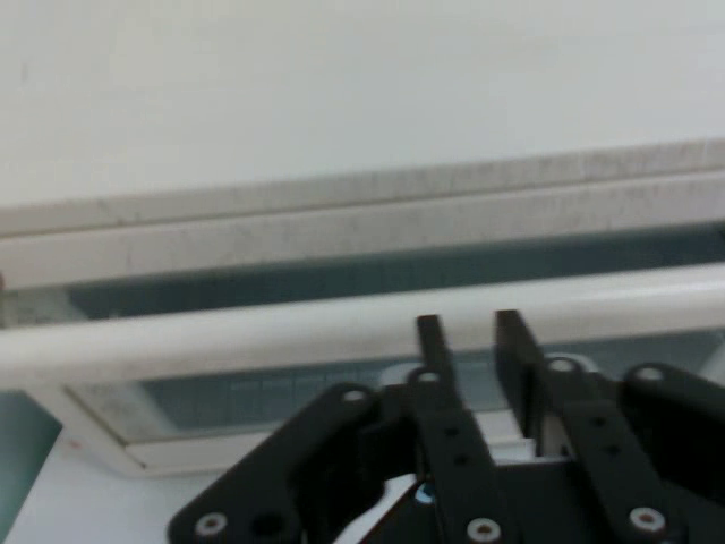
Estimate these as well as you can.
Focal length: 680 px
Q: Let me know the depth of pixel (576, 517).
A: ~10.4 centimeters.
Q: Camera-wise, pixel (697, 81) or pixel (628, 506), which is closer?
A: Pixel (628, 506).
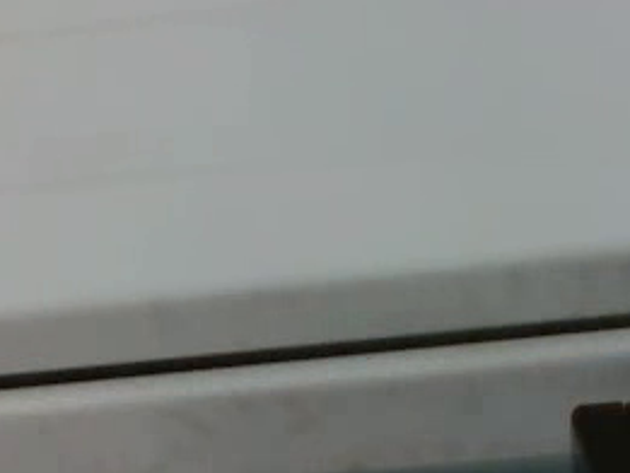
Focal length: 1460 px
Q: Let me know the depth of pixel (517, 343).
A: ~19.8 centimeters.
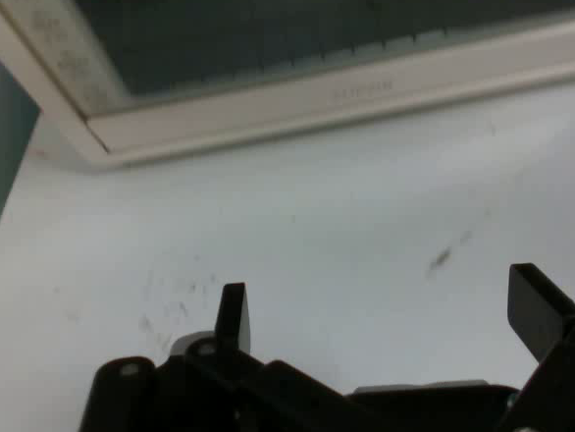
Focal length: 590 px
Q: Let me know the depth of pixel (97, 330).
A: ~39.4 centimeters.
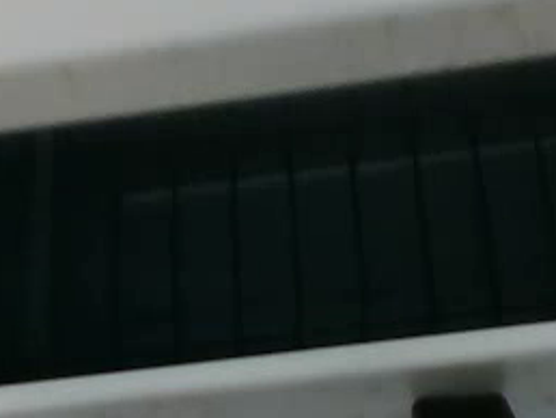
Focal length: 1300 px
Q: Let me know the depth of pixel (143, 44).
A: ~20.0 centimeters.
